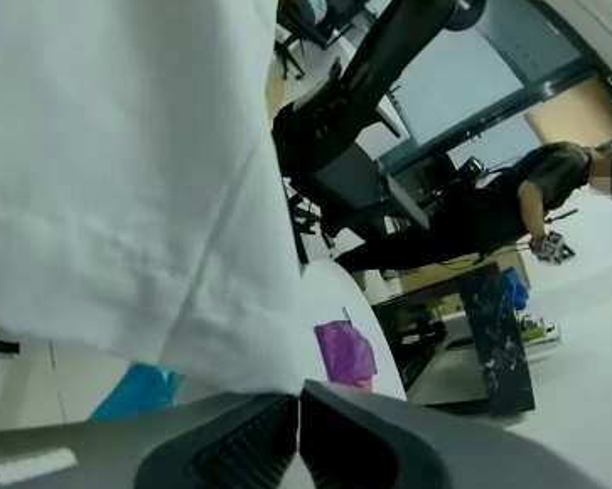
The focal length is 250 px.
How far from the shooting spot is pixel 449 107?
7.471 ft

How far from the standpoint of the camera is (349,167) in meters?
0.938

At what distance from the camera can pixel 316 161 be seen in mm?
696

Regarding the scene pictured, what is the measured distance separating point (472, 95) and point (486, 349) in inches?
101.21

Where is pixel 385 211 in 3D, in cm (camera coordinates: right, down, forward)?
(23.4, -9.9, 73.8)

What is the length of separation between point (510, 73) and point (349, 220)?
104.68 inches

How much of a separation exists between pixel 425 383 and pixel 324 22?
2962 millimetres

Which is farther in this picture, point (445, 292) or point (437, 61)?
point (437, 61)

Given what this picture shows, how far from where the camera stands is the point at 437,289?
0.822 metres

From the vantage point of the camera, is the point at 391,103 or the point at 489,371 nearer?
the point at 489,371

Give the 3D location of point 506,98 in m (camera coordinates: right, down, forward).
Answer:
(1.888, -1.396, 1.878)

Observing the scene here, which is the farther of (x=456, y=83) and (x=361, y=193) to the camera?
(x=456, y=83)

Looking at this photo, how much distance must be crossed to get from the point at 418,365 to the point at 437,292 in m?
0.522

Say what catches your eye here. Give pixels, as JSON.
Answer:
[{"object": "cloth", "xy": [49, 88]}]

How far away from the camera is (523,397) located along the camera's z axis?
1.915 feet

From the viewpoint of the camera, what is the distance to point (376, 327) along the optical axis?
2.498 ft

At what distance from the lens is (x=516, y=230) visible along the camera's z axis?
0.891 meters

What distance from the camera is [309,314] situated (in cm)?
58.4
